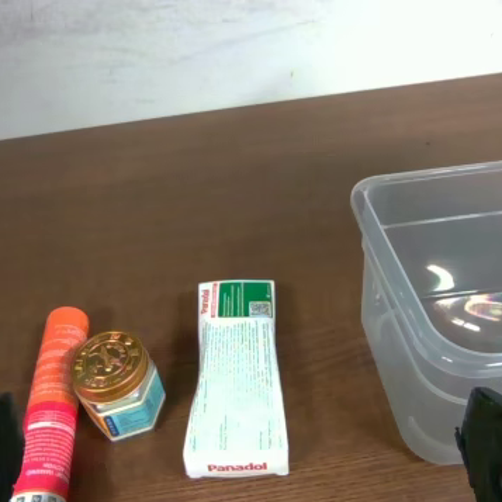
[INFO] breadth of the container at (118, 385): 1.6 in
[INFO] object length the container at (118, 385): 2.3 in
